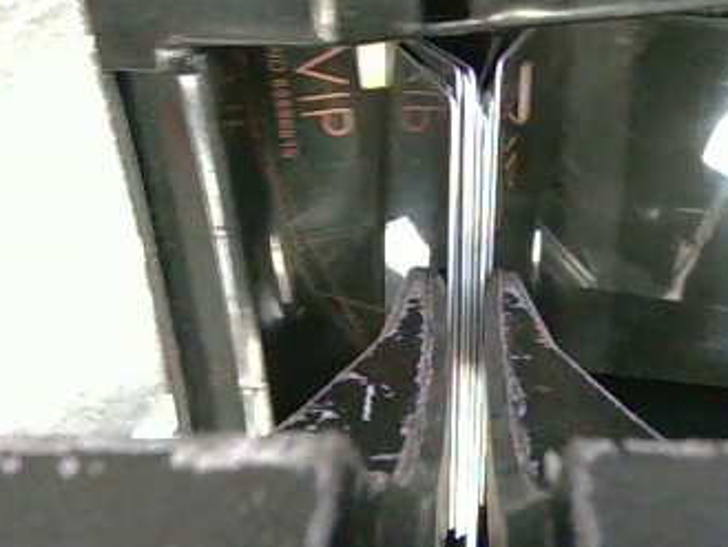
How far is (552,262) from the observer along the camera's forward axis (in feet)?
0.636

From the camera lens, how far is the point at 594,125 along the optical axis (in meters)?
0.184

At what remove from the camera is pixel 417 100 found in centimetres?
17.6

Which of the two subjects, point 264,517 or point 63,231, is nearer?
point 264,517

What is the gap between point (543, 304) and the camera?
19.9 centimetres

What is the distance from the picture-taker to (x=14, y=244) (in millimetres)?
201

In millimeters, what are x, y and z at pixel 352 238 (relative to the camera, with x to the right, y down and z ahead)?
(-2, -8, 186)

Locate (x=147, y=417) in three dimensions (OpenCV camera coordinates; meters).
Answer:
(-0.051, 0.034, 0.221)

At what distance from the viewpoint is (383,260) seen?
0.190 m

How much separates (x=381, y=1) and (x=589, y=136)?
0.299ft

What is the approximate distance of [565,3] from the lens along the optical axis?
0.108 m

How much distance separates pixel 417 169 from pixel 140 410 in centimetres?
9.1

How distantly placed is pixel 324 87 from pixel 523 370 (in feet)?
0.300

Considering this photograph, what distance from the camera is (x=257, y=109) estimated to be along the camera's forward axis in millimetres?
173

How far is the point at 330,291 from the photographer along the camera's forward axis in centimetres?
18.8

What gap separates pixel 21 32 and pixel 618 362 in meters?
0.150

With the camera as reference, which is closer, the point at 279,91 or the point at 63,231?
the point at 279,91

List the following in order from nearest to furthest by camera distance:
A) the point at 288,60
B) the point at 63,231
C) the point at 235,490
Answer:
1. the point at 235,490
2. the point at 288,60
3. the point at 63,231

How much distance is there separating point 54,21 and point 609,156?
12.1 centimetres

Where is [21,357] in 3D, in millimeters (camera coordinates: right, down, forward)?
(-77, 18, 212)

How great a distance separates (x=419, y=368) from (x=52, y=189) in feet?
0.403

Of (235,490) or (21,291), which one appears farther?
(21,291)

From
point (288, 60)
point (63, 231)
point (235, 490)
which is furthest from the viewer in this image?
point (63, 231)
